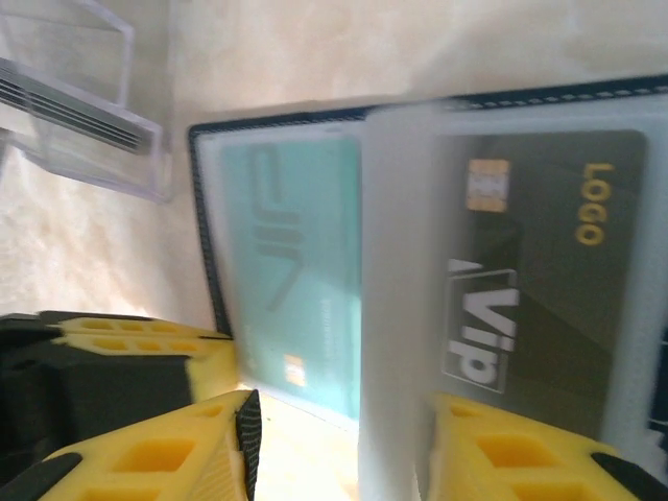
Input: Would you say the pocket at pixel x=397, y=313 is behind pixel x=571, y=117, depth-wise, from the camera's view? (yes/no)
Output: Yes
